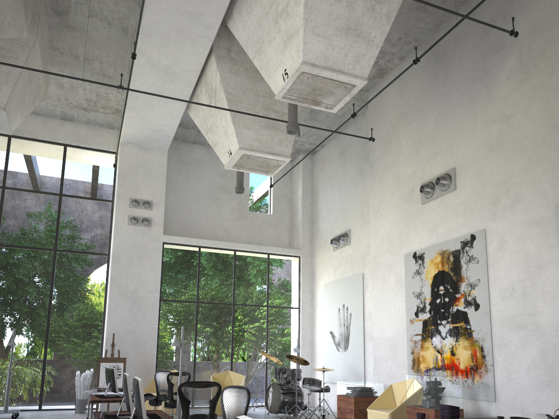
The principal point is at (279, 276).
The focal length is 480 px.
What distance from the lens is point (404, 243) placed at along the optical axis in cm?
1080

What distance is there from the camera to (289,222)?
55.6 feet

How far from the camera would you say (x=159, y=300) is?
14126mm

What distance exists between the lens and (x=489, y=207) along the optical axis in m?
8.57

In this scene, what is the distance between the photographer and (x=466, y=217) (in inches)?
357

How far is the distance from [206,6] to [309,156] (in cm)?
838

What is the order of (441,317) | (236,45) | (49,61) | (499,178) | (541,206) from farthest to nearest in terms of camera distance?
1. (49,61)
2. (236,45)
3. (441,317)
4. (499,178)
5. (541,206)

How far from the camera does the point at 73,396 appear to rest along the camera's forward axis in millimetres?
28062

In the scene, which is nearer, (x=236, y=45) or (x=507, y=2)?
(x=507, y=2)

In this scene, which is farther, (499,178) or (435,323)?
(435,323)

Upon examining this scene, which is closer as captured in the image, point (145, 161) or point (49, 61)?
point (49, 61)

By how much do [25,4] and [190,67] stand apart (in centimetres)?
350

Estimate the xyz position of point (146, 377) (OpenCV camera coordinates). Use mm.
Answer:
(-3765, 2866, 13582)

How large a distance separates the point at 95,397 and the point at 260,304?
90.2 feet

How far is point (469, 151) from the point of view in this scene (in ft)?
30.0

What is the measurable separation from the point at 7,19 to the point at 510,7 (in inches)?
329

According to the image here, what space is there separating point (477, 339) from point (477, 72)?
5034 millimetres

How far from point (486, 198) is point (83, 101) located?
11.0 metres

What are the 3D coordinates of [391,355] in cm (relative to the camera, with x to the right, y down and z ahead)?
(256, 181, 1093)

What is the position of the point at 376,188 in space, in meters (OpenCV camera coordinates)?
(2.45, -2.20, 12.05)

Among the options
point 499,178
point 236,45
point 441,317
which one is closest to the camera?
point 499,178

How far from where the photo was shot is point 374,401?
31.4ft

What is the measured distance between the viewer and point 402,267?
10.8 metres
